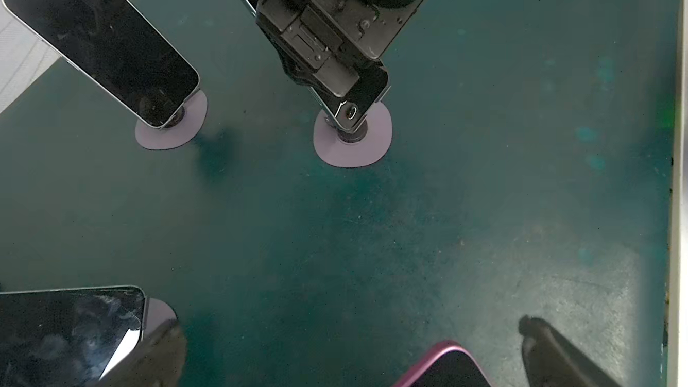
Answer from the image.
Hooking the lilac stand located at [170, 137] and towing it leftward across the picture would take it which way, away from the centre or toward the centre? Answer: away from the centre
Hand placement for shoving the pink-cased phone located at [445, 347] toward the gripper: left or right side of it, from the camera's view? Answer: right
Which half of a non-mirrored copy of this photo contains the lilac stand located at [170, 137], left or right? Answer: left
